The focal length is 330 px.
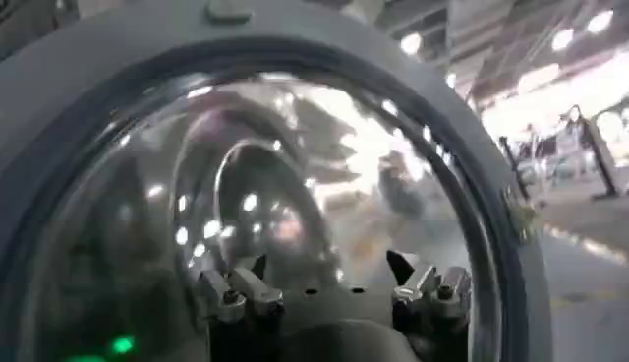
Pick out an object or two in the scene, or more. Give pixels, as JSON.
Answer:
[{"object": "door", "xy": [324, 167]}]

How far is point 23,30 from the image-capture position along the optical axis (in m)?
0.397
